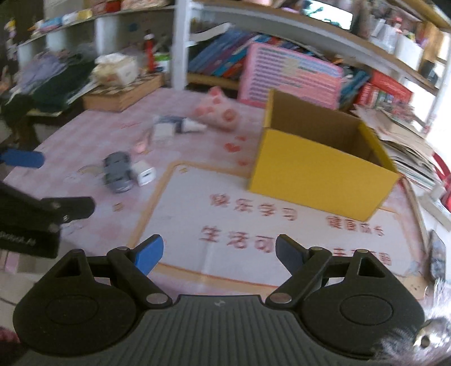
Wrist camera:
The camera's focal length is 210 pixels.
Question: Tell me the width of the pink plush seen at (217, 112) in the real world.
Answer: 0.101 m

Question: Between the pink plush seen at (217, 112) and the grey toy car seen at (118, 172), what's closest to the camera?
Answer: the grey toy car

